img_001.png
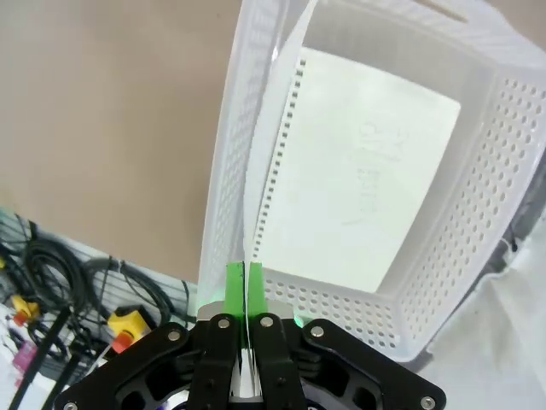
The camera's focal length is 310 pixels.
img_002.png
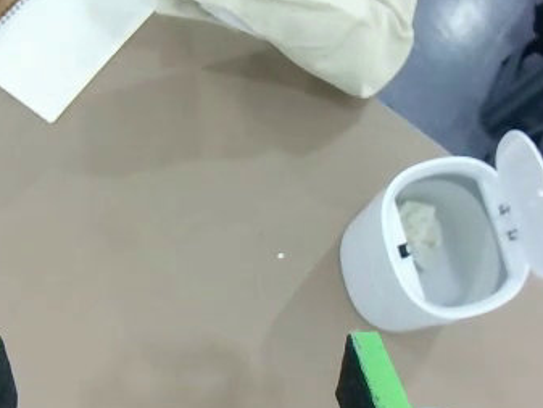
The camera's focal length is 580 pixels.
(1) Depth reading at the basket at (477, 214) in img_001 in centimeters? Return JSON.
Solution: {"value_cm": 21.1}
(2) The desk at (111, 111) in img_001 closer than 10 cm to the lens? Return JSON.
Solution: {"value": false}
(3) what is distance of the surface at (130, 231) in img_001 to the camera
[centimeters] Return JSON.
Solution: {"value_cm": 32.0}
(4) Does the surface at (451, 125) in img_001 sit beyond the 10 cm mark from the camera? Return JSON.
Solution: {"value": true}
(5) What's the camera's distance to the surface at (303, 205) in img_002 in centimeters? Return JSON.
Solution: {"value_cm": 60.1}
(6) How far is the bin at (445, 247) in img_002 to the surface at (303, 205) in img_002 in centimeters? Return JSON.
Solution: {"value_cm": 15.2}
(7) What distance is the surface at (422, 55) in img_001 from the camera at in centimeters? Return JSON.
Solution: {"value_cm": 20.1}
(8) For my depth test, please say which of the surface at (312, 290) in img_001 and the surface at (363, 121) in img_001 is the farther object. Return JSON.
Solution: {"value": "surface at (312, 290) in img_001"}
